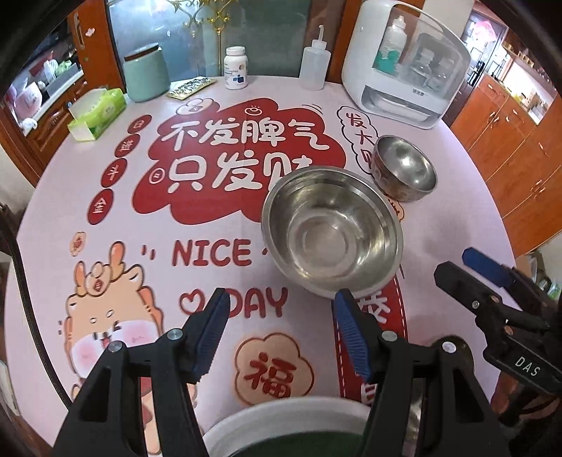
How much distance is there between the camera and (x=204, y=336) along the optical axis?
7.8 centimetres

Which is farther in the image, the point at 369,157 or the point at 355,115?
the point at 355,115

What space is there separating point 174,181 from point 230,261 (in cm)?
14.8

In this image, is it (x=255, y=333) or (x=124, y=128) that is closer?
(x=255, y=333)

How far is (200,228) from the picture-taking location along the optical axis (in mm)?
247

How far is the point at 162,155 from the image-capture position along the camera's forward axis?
0.961 feet

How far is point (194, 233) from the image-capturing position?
243 mm

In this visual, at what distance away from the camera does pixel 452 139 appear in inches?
17.20

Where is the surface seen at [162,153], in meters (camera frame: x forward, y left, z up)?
(0.295, 0.191, 0.139)

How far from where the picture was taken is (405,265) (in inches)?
9.91

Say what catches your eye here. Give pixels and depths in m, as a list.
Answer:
- table (105, 210): 0.243 m

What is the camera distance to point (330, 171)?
9.39 inches

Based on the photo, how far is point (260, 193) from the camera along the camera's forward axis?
276mm

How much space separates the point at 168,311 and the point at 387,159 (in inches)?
13.99

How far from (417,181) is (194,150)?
0.35 meters

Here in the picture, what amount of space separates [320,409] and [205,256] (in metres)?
0.20

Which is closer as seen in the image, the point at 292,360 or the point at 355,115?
the point at 292,360

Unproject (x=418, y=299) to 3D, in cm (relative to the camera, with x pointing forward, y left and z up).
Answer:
(23.3, -18.3, -8.0)
